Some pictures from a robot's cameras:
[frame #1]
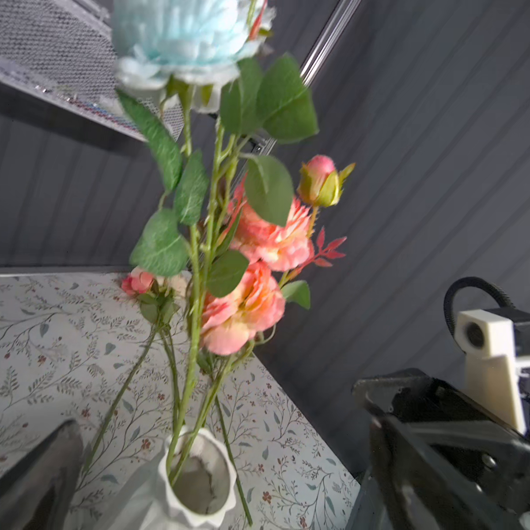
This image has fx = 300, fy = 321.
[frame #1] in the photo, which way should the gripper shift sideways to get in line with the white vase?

left

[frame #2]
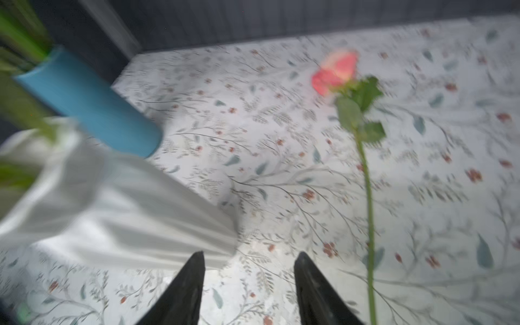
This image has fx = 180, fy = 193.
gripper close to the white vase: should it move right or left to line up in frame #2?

left

